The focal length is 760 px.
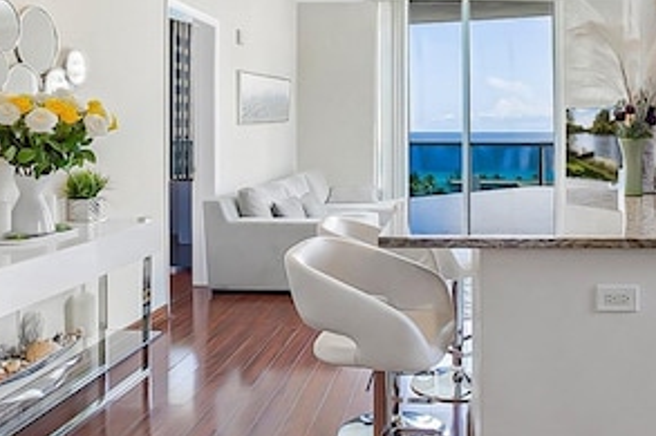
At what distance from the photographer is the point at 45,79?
373cm

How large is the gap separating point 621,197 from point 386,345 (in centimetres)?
170

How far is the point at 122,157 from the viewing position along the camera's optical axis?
14.8 ft

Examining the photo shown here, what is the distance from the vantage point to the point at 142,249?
3.84 m

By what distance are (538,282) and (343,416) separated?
144 centimetres

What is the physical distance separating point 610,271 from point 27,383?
233cm

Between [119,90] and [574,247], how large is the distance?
3086mm

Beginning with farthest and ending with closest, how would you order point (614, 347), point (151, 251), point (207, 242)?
point (207, 242) → point (151, 251) → point (614, 347)

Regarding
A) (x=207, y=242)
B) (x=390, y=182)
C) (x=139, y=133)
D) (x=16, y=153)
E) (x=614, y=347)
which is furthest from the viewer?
(x=390, y=182)

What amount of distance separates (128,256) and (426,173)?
17.9 ft

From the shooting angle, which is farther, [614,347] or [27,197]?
[27,197]

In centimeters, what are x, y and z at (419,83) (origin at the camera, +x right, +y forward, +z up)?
(107, 856, 155)

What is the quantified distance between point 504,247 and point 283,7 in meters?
6.16

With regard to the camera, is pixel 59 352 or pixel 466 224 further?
pixel 59 352

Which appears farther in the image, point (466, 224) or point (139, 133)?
point (139, 133)

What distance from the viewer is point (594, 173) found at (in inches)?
333

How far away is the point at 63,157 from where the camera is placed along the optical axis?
3.28 m

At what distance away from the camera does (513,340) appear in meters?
2.27

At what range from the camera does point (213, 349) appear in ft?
14.7

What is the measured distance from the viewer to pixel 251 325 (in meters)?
5.00

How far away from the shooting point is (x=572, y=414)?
2.26 metres

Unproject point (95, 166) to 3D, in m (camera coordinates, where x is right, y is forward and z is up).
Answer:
(-1.21, 4.21, 0.29)

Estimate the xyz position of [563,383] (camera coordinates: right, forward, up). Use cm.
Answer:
(71, 226, -50)
